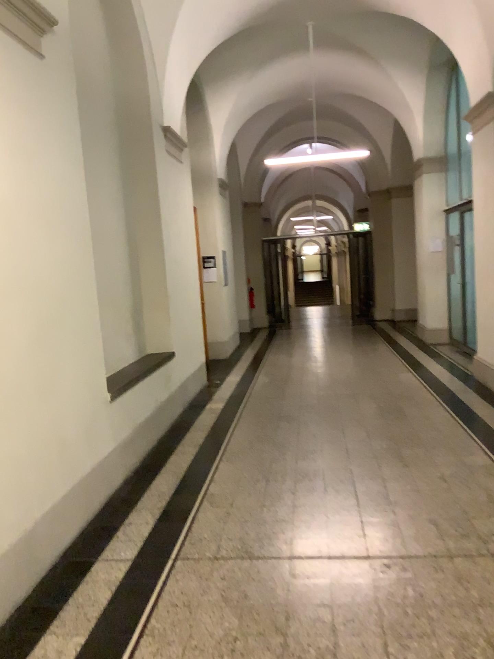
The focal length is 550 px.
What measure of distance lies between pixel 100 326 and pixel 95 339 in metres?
0.71

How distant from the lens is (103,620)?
7.90 feet

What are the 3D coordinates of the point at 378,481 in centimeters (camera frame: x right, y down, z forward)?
(90, 108, 371)

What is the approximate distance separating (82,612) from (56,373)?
4.09 feet

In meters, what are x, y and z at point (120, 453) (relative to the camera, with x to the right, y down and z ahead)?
(-0.93, 0.97, 4.05)

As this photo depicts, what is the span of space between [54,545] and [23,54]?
263 centimetres

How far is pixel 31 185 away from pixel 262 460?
2590 mm

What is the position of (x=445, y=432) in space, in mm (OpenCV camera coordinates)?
(1679, 928, 4602)

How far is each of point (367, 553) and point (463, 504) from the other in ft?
2.70

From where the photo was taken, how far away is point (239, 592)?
257 cm

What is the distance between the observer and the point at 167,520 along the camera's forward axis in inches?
133

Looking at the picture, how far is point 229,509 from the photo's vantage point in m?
3.45

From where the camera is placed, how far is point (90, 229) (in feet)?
14.3

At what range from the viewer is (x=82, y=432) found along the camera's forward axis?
11.2 ft

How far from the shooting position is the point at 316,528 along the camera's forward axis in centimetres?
313

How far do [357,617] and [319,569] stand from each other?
15.6 inches

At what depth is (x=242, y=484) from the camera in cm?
384

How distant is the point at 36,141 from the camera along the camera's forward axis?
2.97 meters
